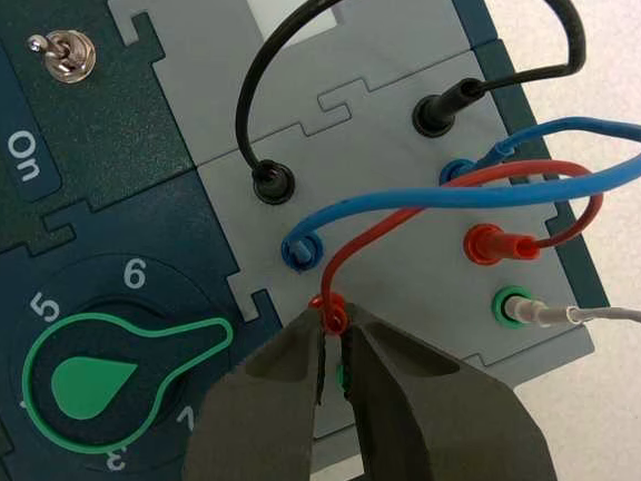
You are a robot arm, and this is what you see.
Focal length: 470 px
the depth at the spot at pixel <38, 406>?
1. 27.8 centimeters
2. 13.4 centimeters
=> 2
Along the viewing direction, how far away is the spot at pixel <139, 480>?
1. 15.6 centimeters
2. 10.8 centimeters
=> 1
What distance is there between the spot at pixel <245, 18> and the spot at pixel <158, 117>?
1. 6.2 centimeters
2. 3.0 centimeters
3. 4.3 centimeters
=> 3
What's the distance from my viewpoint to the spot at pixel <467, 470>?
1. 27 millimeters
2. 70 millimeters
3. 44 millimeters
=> 2
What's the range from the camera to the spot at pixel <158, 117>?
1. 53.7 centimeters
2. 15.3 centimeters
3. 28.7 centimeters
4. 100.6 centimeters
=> 2
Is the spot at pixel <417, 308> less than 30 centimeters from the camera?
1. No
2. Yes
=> 2
